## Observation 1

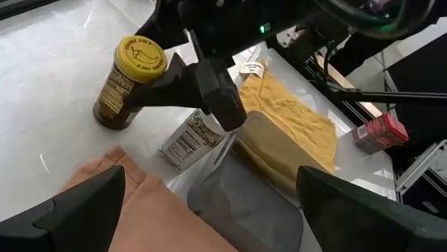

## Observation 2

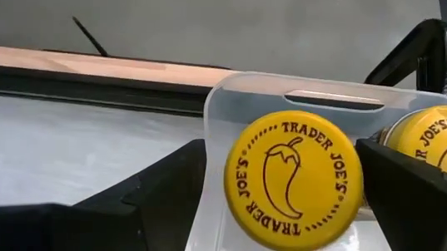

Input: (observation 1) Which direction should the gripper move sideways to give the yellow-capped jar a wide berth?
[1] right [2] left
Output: 1
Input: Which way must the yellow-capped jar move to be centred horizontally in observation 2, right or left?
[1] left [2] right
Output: 1
